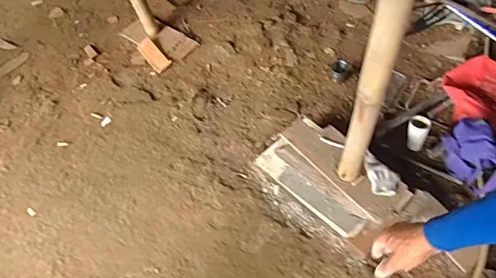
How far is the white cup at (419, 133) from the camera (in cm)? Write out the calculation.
Edge pixels: (423, 115), (410, 149)
Actual size ~ 13.9 cm
Size in the image = sqrt((423 - 410)**2 + (149 - 115)**2) = 36 px
Focal length ~ 430 px
Depth = focal length * actual size / size in the image = 430 * 13.9 / 36 = 166.0 cm
